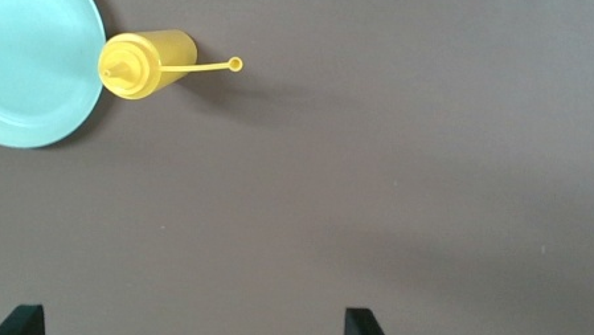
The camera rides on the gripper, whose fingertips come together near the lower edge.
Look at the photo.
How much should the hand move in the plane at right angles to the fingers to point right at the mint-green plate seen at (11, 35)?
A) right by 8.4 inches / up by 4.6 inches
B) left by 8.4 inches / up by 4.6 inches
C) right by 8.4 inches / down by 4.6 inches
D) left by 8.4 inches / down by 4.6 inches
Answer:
B
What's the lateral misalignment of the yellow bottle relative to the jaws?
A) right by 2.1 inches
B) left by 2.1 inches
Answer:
B
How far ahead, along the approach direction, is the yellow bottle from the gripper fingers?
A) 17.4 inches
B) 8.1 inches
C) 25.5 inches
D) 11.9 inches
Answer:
B
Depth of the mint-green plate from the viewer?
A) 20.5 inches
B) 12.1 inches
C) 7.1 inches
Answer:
A
